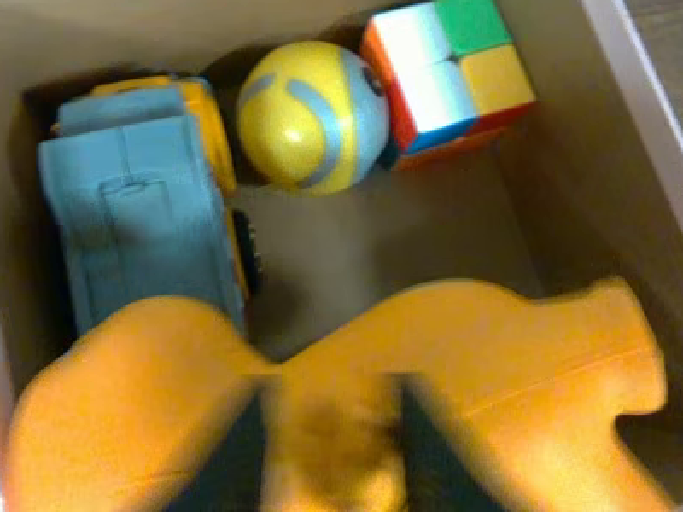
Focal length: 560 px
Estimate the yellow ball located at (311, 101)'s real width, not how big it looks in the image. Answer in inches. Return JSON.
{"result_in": 2.1}
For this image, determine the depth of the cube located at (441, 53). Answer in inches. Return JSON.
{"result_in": 8.2}
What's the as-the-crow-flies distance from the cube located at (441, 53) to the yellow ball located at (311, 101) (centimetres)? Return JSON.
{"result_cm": 5.5}
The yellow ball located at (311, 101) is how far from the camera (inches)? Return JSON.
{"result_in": 7.5}
